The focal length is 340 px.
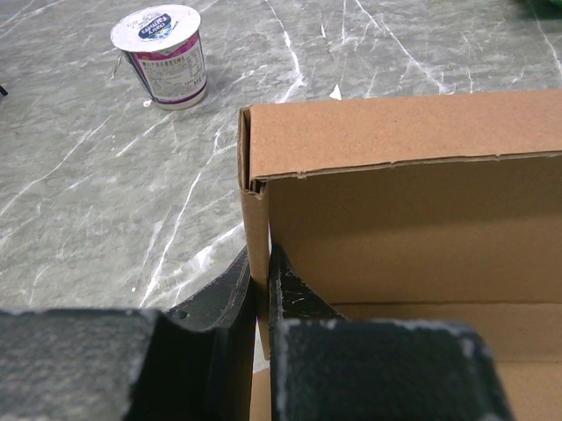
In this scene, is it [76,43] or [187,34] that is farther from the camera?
[76,43]

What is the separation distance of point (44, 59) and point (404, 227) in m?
0.44

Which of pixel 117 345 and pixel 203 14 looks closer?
pixel 117 345

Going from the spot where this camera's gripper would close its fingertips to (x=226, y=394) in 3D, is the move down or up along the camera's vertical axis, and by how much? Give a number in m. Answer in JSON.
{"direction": "down", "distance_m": 0.016}

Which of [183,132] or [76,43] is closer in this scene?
[183,132]

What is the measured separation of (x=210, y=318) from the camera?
73 millimetres

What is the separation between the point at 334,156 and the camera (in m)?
0.09

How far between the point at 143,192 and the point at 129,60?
108mm

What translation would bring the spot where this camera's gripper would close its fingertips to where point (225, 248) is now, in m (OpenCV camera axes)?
(-0.030, 0.006, 0.078)

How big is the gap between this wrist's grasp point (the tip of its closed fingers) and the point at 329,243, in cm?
2.8

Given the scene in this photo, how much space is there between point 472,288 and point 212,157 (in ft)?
0.66

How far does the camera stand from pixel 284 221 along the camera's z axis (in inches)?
5.61

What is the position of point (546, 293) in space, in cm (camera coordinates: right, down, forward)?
(13.4, 4.1, 17.1)

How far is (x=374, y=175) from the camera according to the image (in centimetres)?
12.2

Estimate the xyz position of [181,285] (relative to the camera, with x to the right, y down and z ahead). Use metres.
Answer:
(-0.062, 0.046, 0.215)

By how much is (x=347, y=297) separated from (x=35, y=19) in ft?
1.75

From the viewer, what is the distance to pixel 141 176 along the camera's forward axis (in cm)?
27.0

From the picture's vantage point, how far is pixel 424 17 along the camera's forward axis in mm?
373

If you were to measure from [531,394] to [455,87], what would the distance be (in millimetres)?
245

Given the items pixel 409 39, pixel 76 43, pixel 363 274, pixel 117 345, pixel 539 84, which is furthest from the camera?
pixel 76 43

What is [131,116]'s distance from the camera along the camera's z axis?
315 millimetres

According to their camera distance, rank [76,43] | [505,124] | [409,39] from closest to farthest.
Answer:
[505,124] < [409,39] < [76,43]

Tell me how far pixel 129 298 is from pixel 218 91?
0.21 metres

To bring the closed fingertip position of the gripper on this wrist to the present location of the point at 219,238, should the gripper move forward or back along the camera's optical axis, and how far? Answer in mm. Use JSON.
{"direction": "forward", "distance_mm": 83}

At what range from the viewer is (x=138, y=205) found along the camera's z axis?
0.25 m

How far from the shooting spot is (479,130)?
3.43 inches

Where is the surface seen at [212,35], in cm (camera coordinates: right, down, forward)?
(-7.7, -20.1, 38.6)
